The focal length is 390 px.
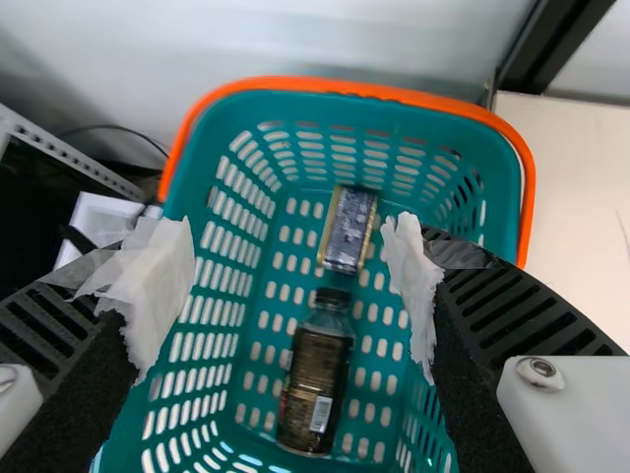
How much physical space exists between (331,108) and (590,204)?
0.773 ft

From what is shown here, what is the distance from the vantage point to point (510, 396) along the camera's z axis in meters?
0.066

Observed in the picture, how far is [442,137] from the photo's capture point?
1.095 feet

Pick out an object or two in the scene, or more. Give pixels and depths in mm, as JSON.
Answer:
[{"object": "can", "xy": [349, 230], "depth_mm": 429}, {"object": "dark coffee bottle", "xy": [317, 378], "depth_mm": 383}]

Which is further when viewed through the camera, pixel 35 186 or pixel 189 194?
pixel 35 186

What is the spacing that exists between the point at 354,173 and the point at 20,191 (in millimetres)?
692

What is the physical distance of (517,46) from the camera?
314 millimetres

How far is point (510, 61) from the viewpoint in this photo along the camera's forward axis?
1.077 ft

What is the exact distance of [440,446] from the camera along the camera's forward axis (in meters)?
0.295

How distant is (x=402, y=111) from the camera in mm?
322

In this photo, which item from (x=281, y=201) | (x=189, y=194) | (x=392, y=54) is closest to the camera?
(x=189, y=194)

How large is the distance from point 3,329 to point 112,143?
0.999 metres

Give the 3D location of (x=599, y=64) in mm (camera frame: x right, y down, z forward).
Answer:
(269, -156, 359)

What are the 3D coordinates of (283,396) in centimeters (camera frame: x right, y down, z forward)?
(-3.4, 17.2, 39.4)

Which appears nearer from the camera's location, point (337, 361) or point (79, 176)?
point (337, 361)

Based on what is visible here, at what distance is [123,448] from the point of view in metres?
0.290

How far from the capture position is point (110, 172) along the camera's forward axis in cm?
84.8

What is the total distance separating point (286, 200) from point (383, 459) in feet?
1.053
